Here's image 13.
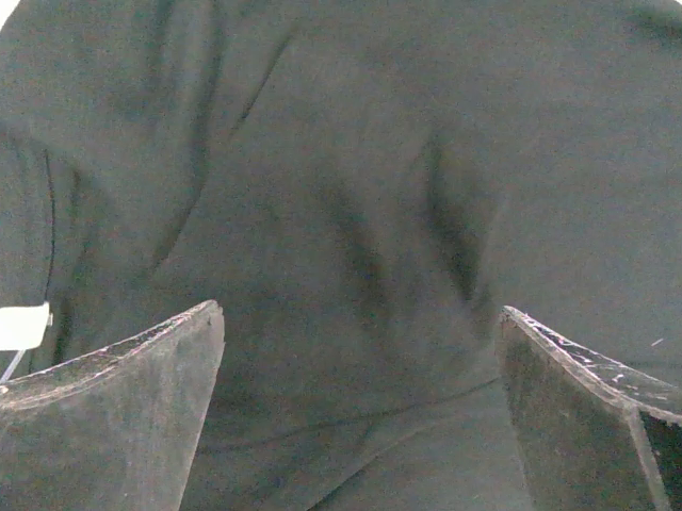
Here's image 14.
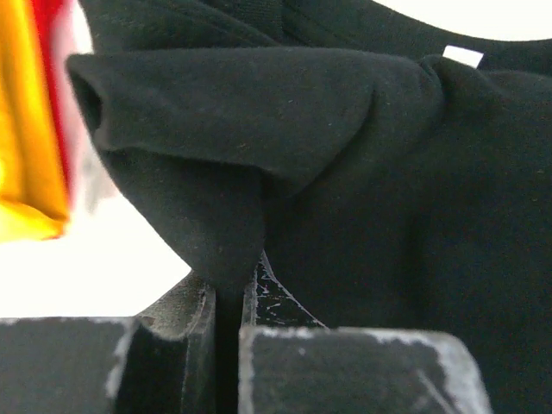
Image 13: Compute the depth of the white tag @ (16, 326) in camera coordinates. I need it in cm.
18.8
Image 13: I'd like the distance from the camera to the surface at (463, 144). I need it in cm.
22.9
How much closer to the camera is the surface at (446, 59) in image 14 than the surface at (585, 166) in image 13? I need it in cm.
9.4
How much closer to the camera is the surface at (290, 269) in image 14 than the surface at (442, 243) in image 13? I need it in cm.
5.1
